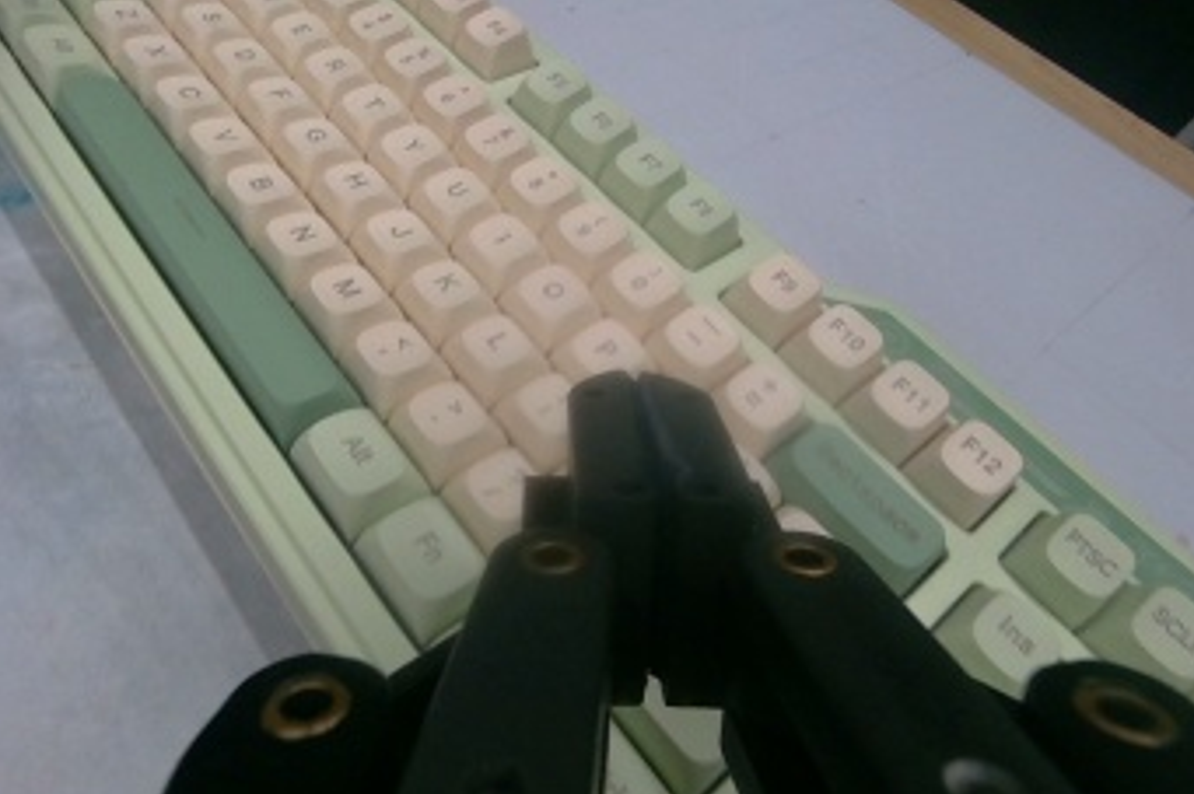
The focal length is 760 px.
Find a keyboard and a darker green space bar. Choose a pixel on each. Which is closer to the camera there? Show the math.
Keyboard: pixel (393, 236), depth ≈ 17.2 cm
Darker green space bar: pixel (288, 379), depth ≈ 14.7 cm
Compare the depths: 14.7 < 17.2
Answer: darker green space bar
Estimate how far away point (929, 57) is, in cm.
34.6
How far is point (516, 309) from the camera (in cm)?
17.0
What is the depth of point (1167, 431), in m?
0.23
